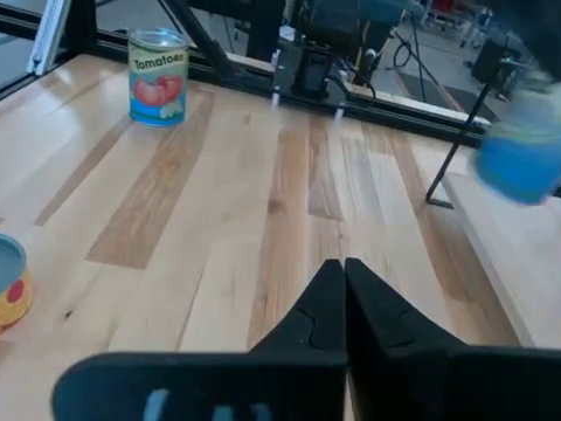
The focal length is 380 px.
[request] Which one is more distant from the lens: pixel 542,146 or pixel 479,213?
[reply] pixel 479,213
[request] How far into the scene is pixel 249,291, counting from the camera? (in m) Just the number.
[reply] 0.309
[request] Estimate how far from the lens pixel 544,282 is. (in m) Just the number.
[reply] 0.326
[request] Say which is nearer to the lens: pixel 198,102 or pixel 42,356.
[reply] pixel 42,356
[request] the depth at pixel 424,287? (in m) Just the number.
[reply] 0.355
